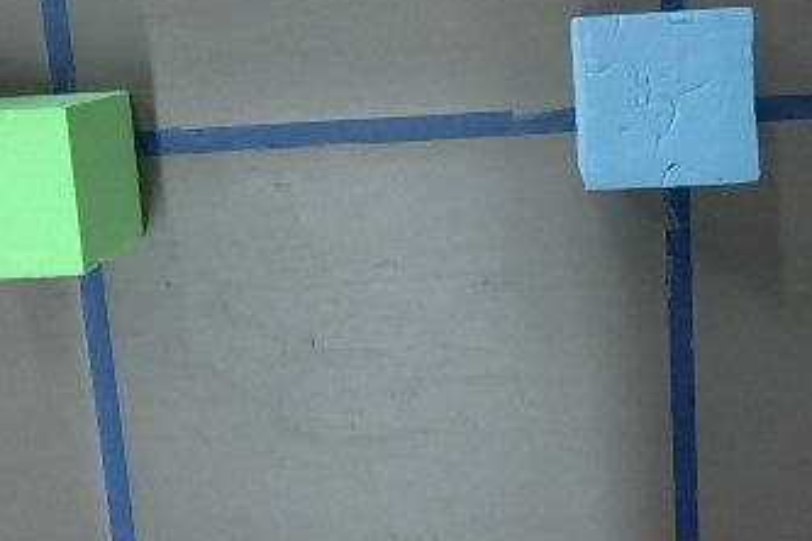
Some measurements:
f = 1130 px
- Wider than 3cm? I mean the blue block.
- yes
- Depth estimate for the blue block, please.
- Close to 38.4cm.
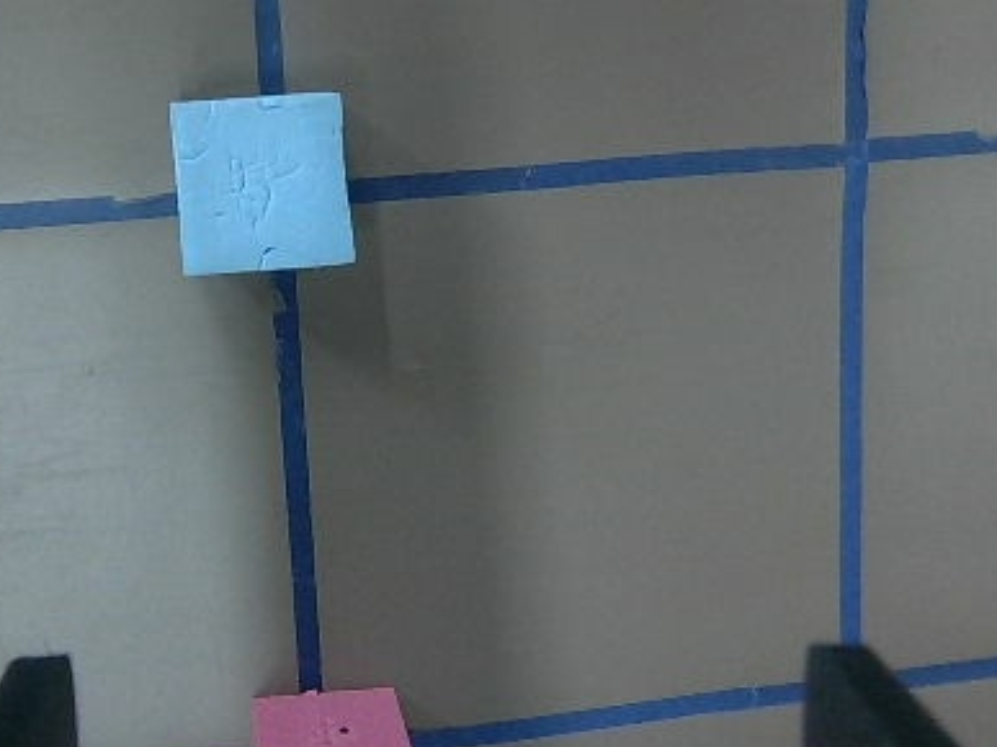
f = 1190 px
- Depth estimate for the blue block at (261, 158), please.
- Close to 41.1cm.
